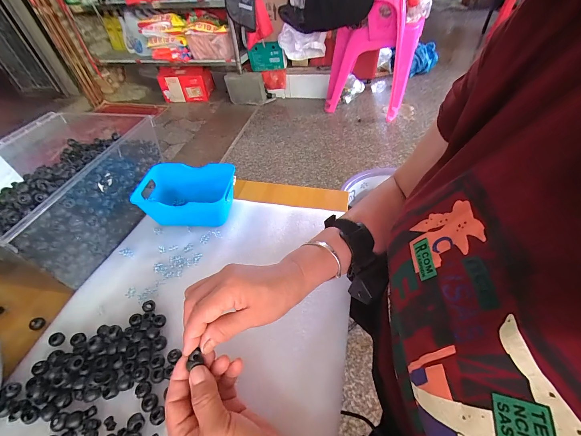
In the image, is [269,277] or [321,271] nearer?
[269,277]

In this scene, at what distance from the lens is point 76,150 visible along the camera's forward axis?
53.0 cm

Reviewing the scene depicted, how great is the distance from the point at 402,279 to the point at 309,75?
2002mm

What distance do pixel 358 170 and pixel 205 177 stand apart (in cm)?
104.3

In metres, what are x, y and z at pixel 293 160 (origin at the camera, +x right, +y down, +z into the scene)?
(0.017, -0.322, 1.486)

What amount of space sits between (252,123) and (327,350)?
175.2cm

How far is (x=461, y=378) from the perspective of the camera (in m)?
0.152

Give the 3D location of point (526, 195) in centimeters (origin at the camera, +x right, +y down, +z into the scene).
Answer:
(13.2, -1.2, 15.0)

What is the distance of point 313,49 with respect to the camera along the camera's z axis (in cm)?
174.0

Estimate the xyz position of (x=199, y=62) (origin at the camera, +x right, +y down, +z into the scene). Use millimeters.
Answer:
(-674, -1156, 1984)

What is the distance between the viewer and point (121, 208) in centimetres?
44.4

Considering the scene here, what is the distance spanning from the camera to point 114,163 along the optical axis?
0.458 m

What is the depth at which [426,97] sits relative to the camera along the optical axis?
1947 millimetres

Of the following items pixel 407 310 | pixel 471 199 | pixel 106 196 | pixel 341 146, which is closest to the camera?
pixel 471 199

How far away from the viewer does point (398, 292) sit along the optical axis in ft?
0.735

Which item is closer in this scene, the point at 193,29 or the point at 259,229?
the point at 259,229

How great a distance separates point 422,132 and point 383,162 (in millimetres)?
406

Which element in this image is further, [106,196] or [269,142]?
[269,142]

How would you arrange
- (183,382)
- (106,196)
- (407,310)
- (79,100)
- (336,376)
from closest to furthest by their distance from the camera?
(407,310)
(183,382)
(336,376)
(106,196)
(79,100)

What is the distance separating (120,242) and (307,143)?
1.308 meters

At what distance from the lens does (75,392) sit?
28.8 cm

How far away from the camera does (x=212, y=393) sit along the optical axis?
0.234m

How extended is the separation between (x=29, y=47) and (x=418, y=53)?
2.827 metres
